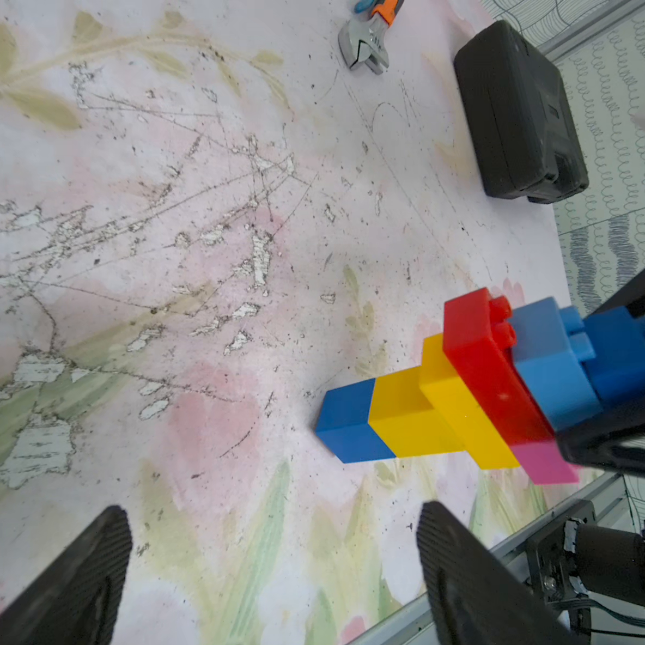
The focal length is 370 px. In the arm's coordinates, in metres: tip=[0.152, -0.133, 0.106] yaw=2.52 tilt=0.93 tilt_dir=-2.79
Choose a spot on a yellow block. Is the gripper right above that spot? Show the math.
Yellow block: pixel (465, 391)
Where the gripper would land: (149, 481)
Offset right in the image ≈ 0.098 m
Offset up in the image ≈ 0.036 m
Image right, in the arm's axes = (cos(yaw), sin(yaw)) = (cos(2.52), sin(2.52)) = (-0.813, 0.582)
Image up, in the arm's axes = (-sin(yaw), cos(yaw)) = (-0.582, -0.813)
Move = offset right · image right + offset up · image up = 0.098 · (-0.813, 0.582) + 0.036 · (-0.582, -0.813) = (-0.101, 0.028) m
New position = tip + move = (0.152, -0.133) + (-0.101, 0.028) = (0.051, -0.105) m
Length of the move = √((-0.101)² + 0.028²) = 0.105 m
Lined up (within 0.02 m)? 0.105 ≥ 0.02, so no
